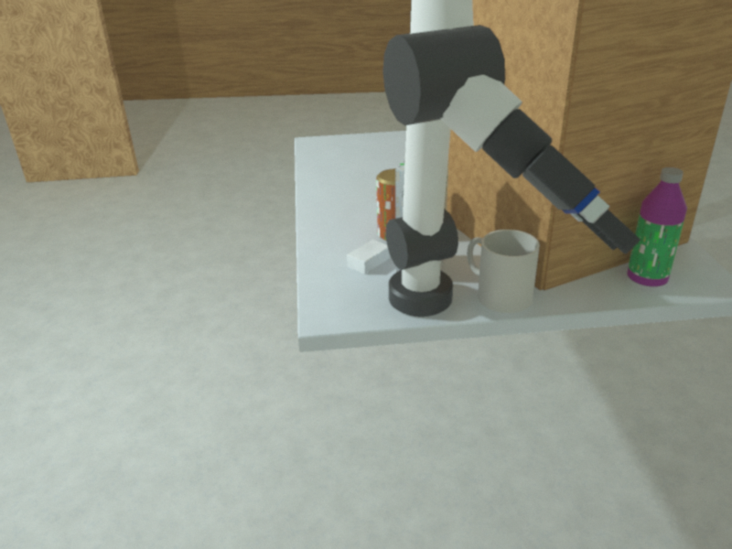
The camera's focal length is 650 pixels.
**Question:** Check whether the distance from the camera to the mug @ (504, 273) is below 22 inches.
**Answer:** No

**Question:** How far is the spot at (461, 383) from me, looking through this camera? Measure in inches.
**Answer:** About 72.4 inches from the camera.

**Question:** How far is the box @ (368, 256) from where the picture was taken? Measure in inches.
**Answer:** It's roughly 43.9 inches from the lens.

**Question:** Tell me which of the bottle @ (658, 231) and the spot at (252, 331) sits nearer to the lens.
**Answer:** Should be the bottle @ (658, 231).

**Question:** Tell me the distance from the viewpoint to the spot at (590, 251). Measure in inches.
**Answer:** 41.8 inches.

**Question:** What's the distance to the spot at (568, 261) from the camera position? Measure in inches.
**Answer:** Approximately 41.3 inches.

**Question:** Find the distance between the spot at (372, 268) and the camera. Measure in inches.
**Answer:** That's 44.3 inches.

